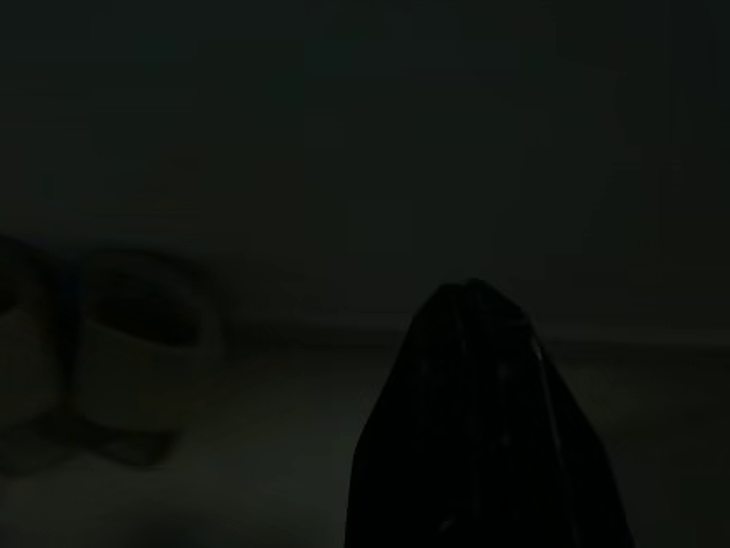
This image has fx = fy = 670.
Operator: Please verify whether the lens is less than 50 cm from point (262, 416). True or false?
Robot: false
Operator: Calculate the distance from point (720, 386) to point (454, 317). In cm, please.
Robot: 77.9
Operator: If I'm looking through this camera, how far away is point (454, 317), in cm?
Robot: 9.4
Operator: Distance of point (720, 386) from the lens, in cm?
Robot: 75.2
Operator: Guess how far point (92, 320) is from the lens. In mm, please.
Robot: 557
